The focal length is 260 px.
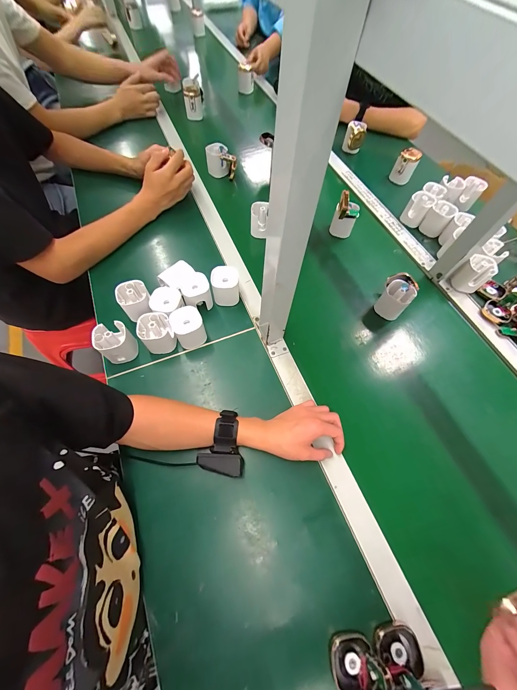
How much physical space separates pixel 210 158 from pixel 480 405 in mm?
900

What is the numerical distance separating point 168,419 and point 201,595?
0.237 metres

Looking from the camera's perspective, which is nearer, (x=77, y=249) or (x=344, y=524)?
(x=344, y=524)

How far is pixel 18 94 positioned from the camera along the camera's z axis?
2.572ft

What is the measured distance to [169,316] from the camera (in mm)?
479

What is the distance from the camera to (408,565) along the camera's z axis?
0.499 meters

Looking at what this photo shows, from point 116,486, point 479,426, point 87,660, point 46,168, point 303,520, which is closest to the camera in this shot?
point 87,660

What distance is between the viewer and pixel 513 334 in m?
0.553

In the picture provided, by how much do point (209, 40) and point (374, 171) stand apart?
111.9 cm

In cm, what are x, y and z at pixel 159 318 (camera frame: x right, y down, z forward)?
(-18.3, -5.0, 48.6)

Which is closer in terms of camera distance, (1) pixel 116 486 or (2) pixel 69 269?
(1) pixel 116 486

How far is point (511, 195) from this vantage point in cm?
43.4

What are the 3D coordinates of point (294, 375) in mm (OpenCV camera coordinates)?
(68, 57, 498)

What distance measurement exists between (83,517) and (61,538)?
46 millimetres

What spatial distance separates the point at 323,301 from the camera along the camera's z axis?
23.06 inches

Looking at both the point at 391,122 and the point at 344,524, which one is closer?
the point at 344,524

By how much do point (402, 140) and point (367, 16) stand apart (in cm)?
97.6

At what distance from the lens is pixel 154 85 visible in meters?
1.001

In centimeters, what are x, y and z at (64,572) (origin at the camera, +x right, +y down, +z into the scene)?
(-15.4, 18.0, 20.7)

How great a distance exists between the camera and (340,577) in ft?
1.210

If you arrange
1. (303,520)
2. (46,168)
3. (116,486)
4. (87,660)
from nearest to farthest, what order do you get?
(87,660), (116,486), (303,520), (46,168)

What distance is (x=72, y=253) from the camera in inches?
22.62

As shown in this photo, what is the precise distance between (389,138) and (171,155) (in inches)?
28.64
